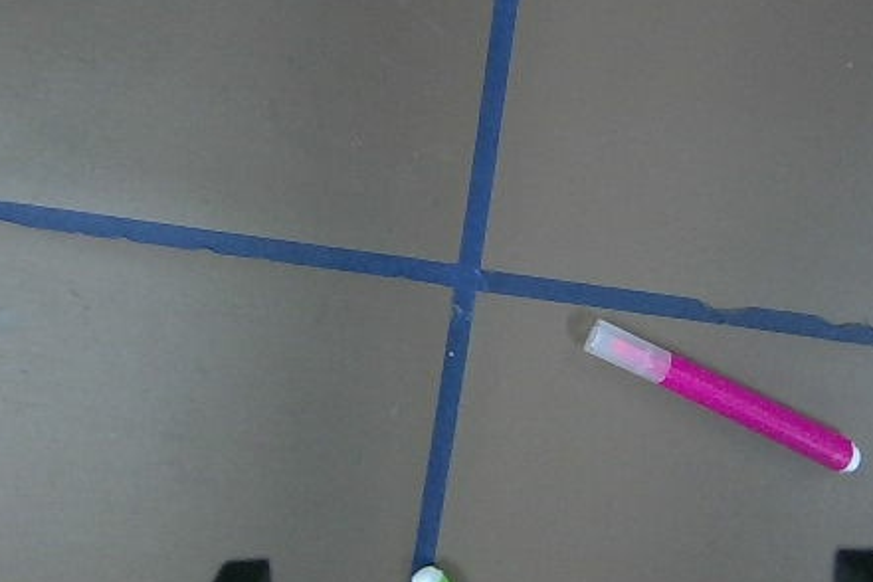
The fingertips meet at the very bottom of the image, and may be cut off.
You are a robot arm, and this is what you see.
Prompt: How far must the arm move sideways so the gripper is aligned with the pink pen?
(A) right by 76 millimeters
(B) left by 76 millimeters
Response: (A)

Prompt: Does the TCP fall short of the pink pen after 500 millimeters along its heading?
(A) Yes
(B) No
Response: (B)

